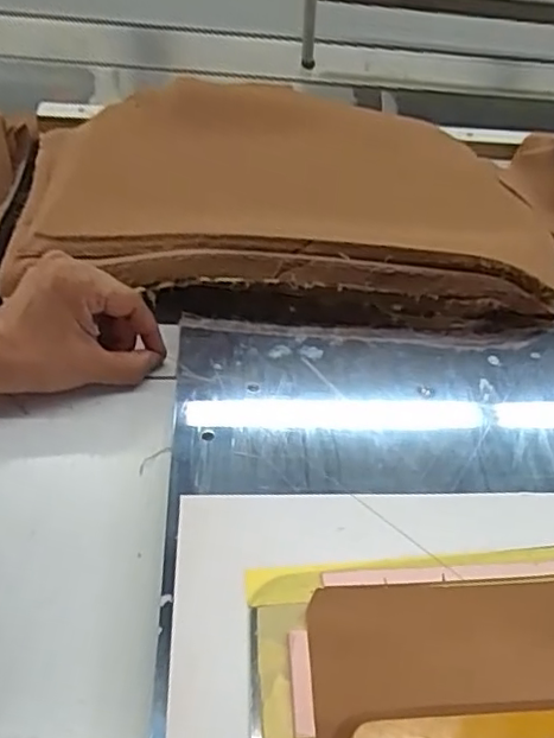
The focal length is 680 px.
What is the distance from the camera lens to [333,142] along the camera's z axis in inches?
28.27

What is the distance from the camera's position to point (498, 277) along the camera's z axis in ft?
1.742

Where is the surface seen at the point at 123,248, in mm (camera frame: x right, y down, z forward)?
(-106, -76, 546)

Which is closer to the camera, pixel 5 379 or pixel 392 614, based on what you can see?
pixel 392 614

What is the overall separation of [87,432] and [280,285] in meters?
0.176

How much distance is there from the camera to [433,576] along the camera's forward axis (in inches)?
13.96

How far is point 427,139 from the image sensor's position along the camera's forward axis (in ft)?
2.387

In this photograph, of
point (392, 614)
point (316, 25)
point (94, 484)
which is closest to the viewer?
point (392, 614)

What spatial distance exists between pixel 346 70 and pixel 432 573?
814 millimetres

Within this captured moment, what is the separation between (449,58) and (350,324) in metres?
0.621

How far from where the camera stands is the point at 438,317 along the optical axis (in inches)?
21.32

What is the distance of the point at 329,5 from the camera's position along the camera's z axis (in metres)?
0.976

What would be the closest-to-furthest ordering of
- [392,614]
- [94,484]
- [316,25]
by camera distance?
[392,614] < [94,484] < [316,25]

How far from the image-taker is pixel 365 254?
537 millimetres

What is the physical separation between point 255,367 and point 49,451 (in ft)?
0.483

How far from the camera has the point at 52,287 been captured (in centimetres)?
45.8

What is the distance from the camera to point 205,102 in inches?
28.45

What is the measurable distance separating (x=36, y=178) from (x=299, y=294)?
0.260 metres

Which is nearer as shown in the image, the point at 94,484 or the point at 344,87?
the point at 94,484

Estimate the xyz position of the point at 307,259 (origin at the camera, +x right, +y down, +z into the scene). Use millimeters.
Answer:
(26, -70, 530)

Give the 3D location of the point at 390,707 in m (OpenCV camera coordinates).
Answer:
(0.055, 0.163, 0.295)

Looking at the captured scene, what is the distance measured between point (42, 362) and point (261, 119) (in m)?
0.375
